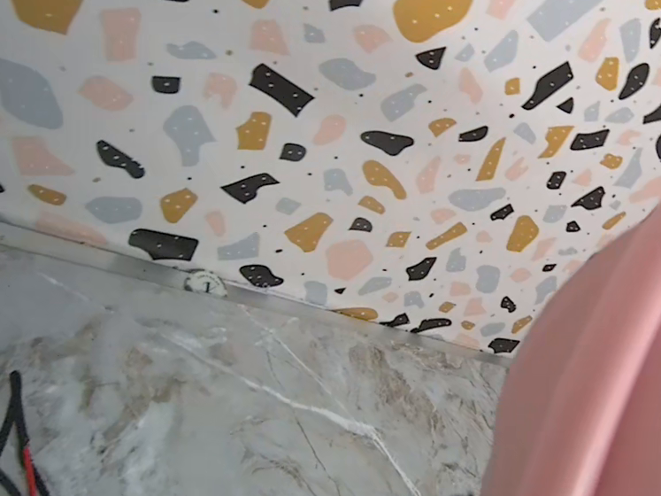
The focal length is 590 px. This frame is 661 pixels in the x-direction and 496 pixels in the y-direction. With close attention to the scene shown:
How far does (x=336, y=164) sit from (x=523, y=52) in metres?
0.198

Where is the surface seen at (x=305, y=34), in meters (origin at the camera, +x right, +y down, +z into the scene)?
(-0.015, -0.153, 0.468)

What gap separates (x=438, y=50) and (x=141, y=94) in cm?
22.7

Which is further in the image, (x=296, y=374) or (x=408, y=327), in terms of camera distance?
(x=408, y=327)

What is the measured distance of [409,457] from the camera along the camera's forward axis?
647 mm

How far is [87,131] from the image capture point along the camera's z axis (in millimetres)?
515

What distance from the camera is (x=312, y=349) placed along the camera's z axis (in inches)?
25.74

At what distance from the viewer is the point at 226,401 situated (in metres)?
0.564

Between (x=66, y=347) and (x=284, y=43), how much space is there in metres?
0.262

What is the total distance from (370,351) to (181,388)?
224 mm

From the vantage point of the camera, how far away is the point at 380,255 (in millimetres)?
681

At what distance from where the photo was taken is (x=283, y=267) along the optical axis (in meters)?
0.673

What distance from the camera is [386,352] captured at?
2.352 ft

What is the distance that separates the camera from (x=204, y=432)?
539 millimetres

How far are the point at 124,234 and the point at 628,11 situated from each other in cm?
48.8

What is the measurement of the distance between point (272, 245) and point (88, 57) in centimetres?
23.9

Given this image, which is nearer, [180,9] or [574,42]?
[180,9]

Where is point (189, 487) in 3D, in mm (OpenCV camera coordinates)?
(-94, 164, 507)

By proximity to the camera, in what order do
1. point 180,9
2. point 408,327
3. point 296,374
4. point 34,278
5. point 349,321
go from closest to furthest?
point 180,9 → point 34,278 → point 296,374 → point 349,321 → point 408,327

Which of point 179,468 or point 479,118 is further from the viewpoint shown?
point 479,118

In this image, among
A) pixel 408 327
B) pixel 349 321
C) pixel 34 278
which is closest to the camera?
pixel 34 278

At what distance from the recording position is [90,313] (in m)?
0.541

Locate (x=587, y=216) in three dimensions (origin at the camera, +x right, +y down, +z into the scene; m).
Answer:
(0.318, -0.034, 0.687)
